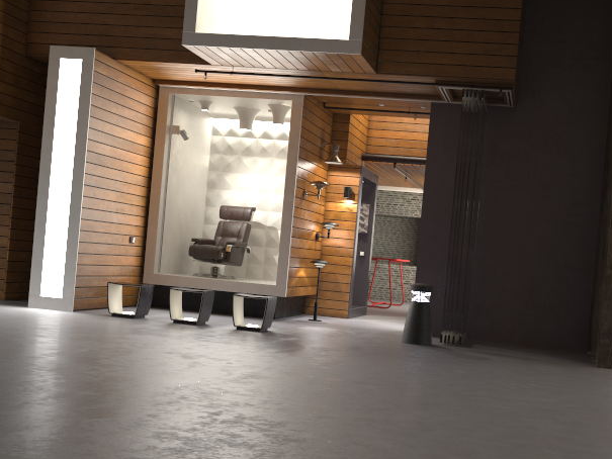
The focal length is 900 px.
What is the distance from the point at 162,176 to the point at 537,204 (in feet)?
16.5

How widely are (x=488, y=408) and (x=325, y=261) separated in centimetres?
678

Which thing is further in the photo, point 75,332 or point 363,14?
point 363,14

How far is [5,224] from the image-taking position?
11.5m

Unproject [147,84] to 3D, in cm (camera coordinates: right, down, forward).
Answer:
(-209, -192, 1223)

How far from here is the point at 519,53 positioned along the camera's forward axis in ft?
34.6

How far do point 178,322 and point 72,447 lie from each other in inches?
254

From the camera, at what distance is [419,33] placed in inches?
406

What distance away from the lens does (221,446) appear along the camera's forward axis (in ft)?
13.4

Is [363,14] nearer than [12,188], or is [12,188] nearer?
[363,14]

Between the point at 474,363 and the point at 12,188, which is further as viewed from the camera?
the point at 12,188

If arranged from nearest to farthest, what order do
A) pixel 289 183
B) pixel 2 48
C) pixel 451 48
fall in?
pixel 451 48, pixel 2 48, pixel 289 183

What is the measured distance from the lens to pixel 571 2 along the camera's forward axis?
11.3 meters

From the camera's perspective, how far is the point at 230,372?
21.6 feet

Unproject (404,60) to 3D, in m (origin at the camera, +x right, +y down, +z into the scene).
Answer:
(1.13, -1.95, 10.35)

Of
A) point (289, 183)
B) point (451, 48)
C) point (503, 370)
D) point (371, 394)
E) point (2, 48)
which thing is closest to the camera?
point (371, 394)

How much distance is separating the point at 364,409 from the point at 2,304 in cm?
678

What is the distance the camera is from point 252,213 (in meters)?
13.4

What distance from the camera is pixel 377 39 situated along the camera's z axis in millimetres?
10383

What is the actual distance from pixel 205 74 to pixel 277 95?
1.31m

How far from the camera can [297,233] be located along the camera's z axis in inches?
481

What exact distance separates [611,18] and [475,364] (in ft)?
17.3

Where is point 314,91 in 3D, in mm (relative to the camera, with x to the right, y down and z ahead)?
(113, -1785, 11748)
